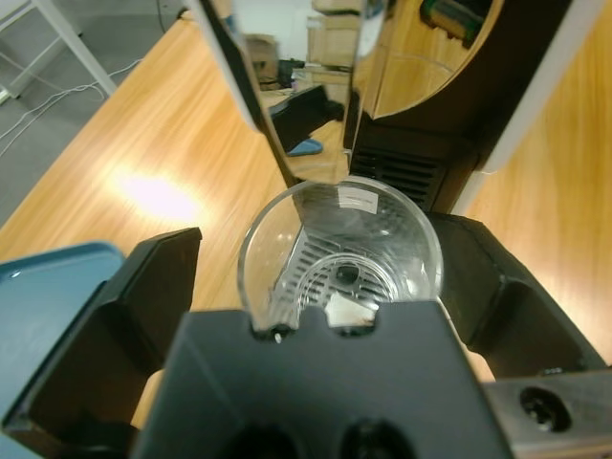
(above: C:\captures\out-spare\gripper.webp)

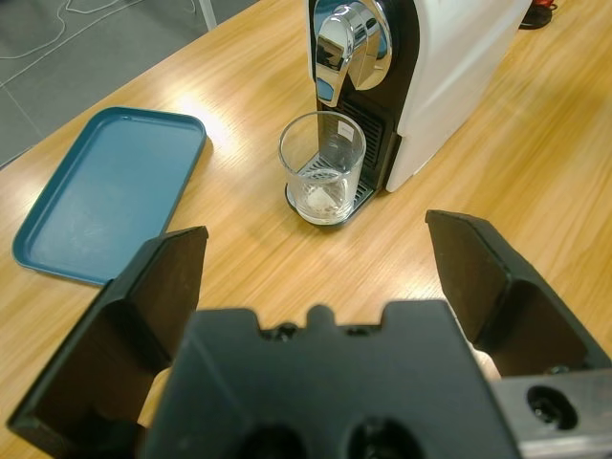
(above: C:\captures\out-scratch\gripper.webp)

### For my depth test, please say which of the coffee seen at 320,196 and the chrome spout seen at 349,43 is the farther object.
coffee

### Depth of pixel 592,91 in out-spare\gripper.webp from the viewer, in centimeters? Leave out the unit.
24

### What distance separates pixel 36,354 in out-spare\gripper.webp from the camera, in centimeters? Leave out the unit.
22

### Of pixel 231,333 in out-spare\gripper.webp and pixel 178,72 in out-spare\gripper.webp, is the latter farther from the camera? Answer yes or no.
Yes.

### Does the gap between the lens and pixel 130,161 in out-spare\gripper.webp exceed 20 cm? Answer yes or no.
Yes.

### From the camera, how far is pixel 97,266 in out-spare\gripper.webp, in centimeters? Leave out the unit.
25

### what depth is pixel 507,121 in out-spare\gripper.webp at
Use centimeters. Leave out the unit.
8

